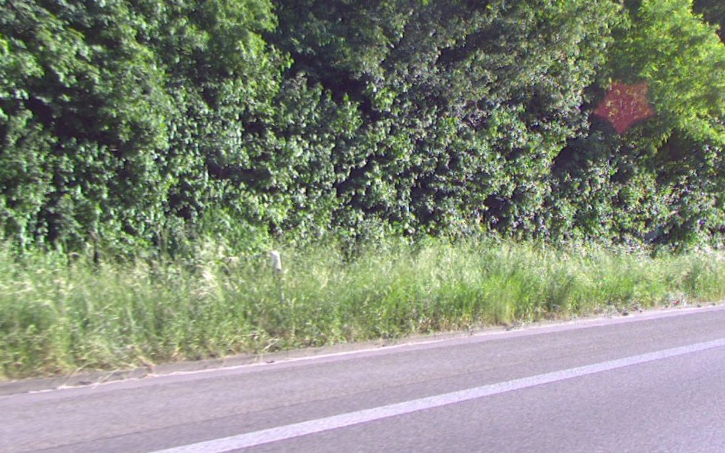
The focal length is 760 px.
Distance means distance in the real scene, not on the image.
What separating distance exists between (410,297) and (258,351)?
313 cm

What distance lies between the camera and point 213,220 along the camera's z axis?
12899mm

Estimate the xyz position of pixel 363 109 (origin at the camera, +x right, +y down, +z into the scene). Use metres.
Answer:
(0.00, -2.48, 16.83)

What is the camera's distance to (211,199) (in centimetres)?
1342

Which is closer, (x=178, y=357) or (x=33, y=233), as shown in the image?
(x=178, y=357)

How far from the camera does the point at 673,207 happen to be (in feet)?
85.5

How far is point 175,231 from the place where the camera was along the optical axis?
12.9 meters

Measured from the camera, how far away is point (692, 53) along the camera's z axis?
25.1 metres

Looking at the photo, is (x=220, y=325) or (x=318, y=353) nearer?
(x=220, y=325)

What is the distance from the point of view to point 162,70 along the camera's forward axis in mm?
12383

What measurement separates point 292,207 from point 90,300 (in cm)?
714

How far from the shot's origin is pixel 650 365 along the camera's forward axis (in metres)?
9.25

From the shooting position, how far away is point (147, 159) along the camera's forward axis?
1239 centimetres

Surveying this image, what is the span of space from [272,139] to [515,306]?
215 inches

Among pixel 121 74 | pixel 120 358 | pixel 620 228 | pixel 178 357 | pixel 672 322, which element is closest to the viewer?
pixel 120 358

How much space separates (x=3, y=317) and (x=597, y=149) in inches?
729

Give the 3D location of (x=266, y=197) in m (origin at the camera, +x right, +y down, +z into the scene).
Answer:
(-1.91, -0.56, 14.87)

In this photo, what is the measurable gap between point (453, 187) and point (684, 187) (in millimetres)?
11660

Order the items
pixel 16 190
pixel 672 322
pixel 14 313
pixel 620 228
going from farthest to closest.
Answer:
pixel 620 228 → pixel 672 322 → pixel 16 190 → pixel 14 313

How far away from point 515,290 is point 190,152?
20.3 ft

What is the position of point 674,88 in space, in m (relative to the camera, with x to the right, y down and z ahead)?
(10.29, -4.39, 26.31)

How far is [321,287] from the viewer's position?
1081cm

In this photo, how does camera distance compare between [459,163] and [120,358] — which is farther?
[459,163]
